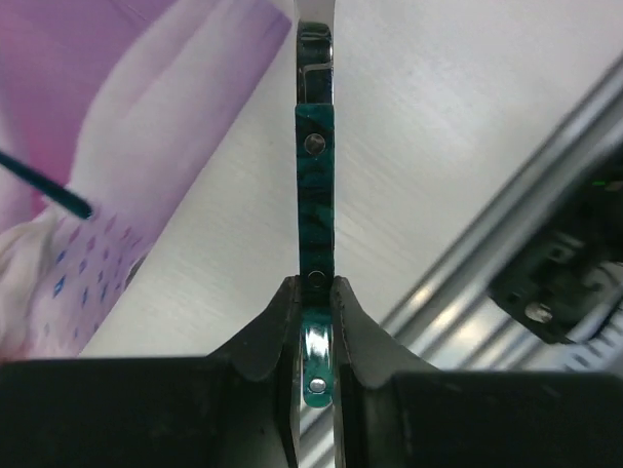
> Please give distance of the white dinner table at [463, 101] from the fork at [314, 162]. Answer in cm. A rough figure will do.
15 cm
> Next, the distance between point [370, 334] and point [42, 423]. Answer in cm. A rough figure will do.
7 cm
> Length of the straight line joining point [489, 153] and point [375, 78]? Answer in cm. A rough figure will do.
8 cm
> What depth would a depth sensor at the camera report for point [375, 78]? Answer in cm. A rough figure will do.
23 cm
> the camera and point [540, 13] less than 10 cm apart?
no
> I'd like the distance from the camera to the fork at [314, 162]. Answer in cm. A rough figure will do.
13 cm
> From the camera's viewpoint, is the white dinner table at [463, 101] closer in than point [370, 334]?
no
